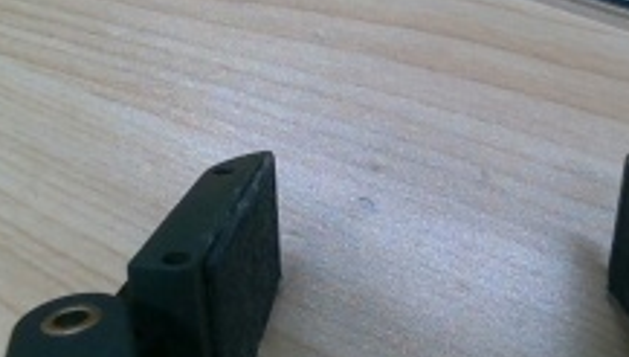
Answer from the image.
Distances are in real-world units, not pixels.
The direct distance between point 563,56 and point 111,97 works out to nine centimetres.
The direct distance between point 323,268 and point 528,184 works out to four centimetres.
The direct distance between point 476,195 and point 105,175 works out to seven centimetres.
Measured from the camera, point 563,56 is twelve centimetres away.
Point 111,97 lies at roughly thirteen centimetres from the camera.
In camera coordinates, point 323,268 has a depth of eleven centimetres.
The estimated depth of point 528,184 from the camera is eleven centimetres.
